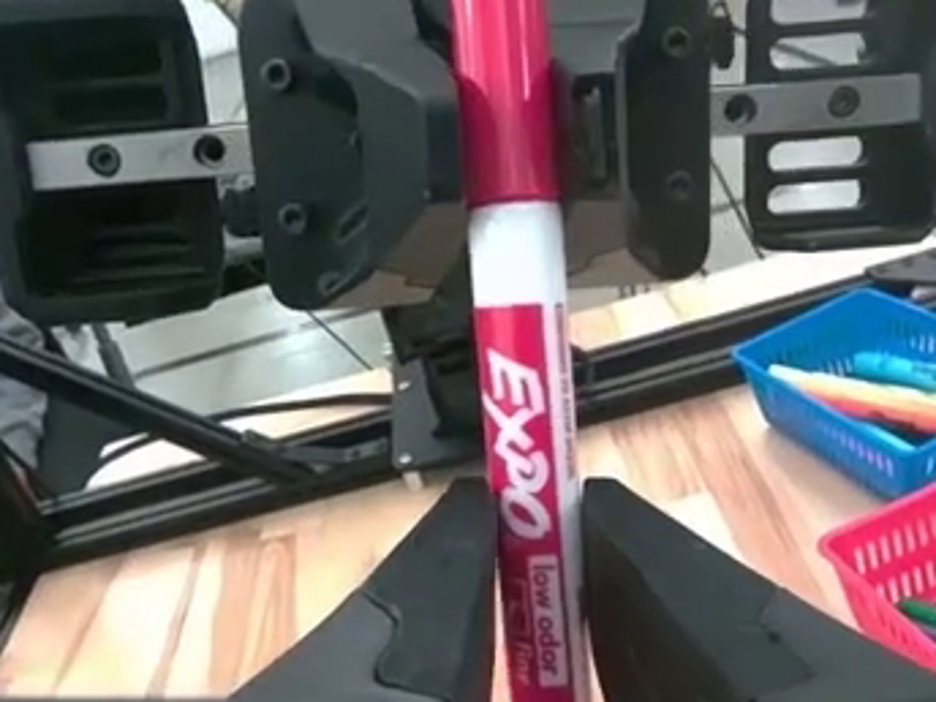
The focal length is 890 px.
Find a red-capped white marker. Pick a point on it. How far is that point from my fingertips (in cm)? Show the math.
Where the fingertips would meet: pixel (533, 506), depth ≈ 10.9 cm
Red-capped white marker: pixel (502, 270), depth ≈ 10.1 cm
Forward = object depth - fingertip depth = 10.1 - 10.9 = -0.8 cm
Right of the fingertips ≈ -0.4 cm
Down from the fingertips ≈ -2.8 cm
Distance = sqrt(forward^2 + right^2 + down^2) = sqrt((-0.8)^2 + (-0.4)^2 + (-2.8)^2) = 2.9 cm
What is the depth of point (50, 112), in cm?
17.1
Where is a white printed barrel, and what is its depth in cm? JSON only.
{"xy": [529, 515], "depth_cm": 10.1}
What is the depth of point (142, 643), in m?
0.58
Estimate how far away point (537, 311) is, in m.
0.10
